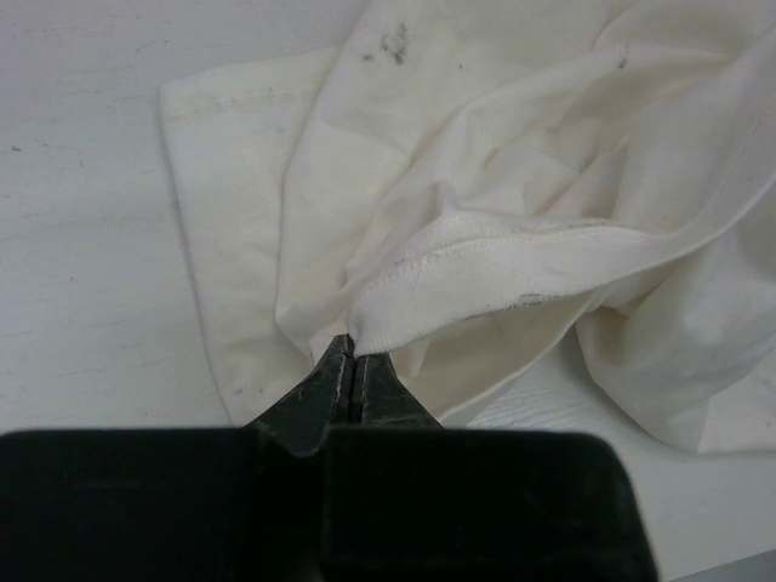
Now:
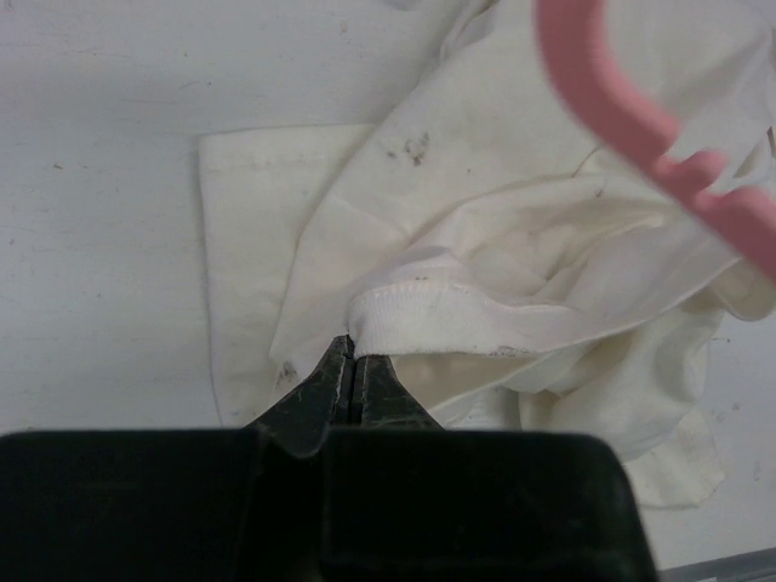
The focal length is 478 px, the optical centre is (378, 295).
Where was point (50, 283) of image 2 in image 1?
[18, 272]
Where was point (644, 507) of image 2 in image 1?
[774, 455]
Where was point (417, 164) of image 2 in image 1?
[400, 62]
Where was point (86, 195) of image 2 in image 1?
[49, 174]
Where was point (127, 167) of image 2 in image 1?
[90, 138]
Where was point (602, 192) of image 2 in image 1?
[625, 61]
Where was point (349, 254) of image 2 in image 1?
[342, 185]
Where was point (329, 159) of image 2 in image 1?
[304, 91]
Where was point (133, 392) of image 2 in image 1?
[121, 382]
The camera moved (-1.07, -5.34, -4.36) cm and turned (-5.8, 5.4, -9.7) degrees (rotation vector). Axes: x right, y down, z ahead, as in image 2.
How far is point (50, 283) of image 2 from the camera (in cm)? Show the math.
Same point in image 1: (18, 272)
Lens distortion: small
Corrected for the turn = (18, 272) rotated by (5.8, -5.4, 9.7) degrees = (-51, 149)
Disparity in y = 149 - 283 = -134 px
Pixels from centre = 149 - 295 = -146 px
Depth = (focal length * move down - pixels from centre * move ahead) / disparity = (478 * (-5.34) - (-146) * (-4.36)) / (-134) = (-2552.52 - 636.56) / (-134) = -3189.08 / (-134) = 23.8 cm
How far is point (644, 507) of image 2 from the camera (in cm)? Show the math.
Same point in image 1: (774, 455)
Lens distortion: small
Corrected for the turn = (774, 455) rotated by (5.8, -5.4, 9.7) degrees = (668, 448)
Disparity in y = 448 - 507 = -59 px
Pixels from centre = 448 - 295 = 153 px
Depth = (focal length * move down - pixels from centre * move ahead) / disparity = (478 * (-5.34) - 153 * (-4.36)) / (-59) = (-2552.52 - (-667.08)) / (-59) = -1885.44 / (-59) = 32.0 cm
